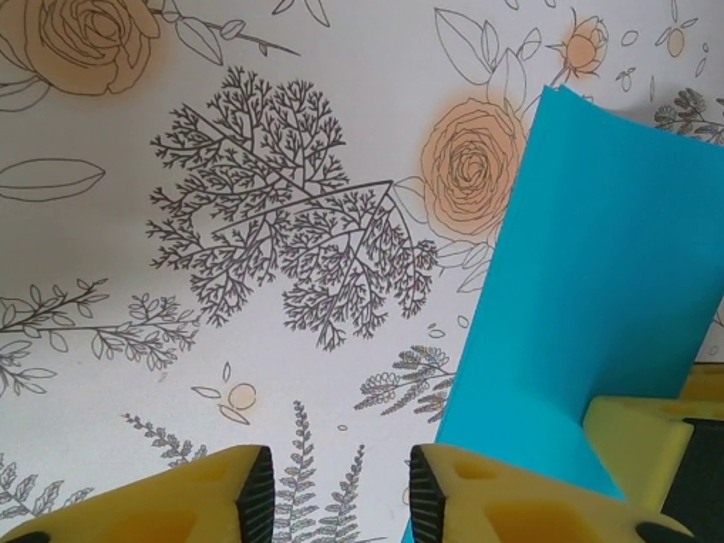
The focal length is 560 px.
Input: Need to know the nearer one: the sheet at <612, 265> or the point at <177, 309>.
Output: The point at <177, 309>.
Input: Need to know the nearer one: the point at <680, 384> or the point at <433, 347>.
Output: The point at <433, 347>.
Input: Need to know the nearer one: the point at <640, 353> or the point at <383, 194>.
Output: The point at <383, 194>.
Input: Need to know the nearer one: the point at <216, 162> or the point at <649, 459>.
Output: The point at <216, 162>.
Input: Distance between the sheet at <612, 265> and the point at <649, 459> please
[cm] A rough figure will do.
Output: 7 cm.
